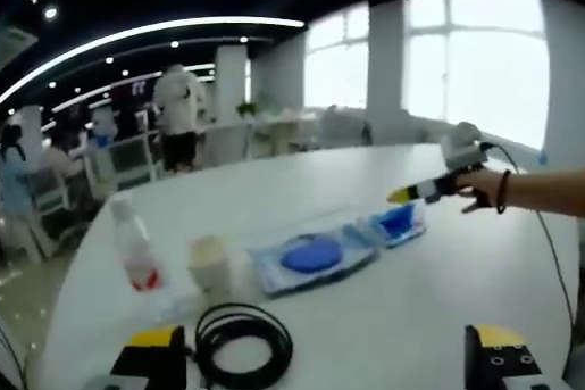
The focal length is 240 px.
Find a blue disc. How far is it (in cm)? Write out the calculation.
Location: (317, 255)
Opposite edges: (283, 255), (342, 255)
Span in pixels = 342 - 283 = 59 px
Actual span ≈ 9.7 cm
Depth = focal length * actual span / span in pixels = 240 * 9.7 / 59 = 39.5 cm
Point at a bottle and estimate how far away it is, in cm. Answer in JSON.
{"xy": [143, 267], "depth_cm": 21.6}
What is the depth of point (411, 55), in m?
2.177
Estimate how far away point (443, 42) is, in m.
1.778
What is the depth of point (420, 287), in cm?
34.0
